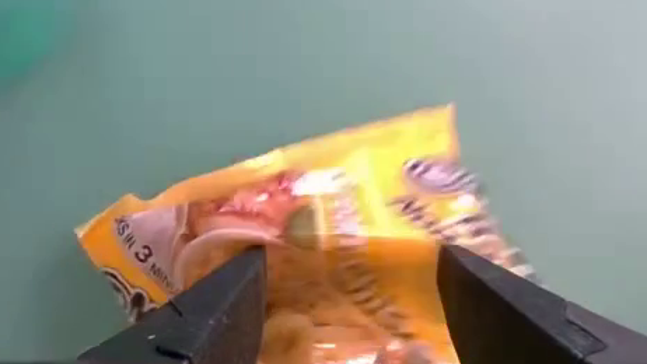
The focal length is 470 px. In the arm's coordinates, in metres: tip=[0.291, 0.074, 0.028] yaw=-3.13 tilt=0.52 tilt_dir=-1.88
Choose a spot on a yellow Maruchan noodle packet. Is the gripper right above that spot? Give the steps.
Yellow Maruchan noodle packet: at (324, 258)
Spot straight below the gripper: (365, 275)
Error right in the image ≈ -0.010 m
Error up in the image ≈ 0.004 m
Image right, in the arm's axes = (cos(yaw), sin(yaw)) = (cos(-3.13), sin(-3.13)) = (-1.000, -0.012)
Image up, in the arm's axes = (-sin(yaw), cos(yaw)) = (0.012, -1.000)
Move = error right × image right + error up × image up = -0.010 × (-1.000, -0.012) + 0.004 × (0.012, -1.000) = (0.010, -0.004) m
Target = tip + move = (0.291, 0.074) + (0.010, -0.004) = (0.301, 0.070) m
Length of the move = √(0.010² + (-0.004)²) = 0.011 m
Lined up (within 0.02 m)? 0.011 < 0.02, so yes
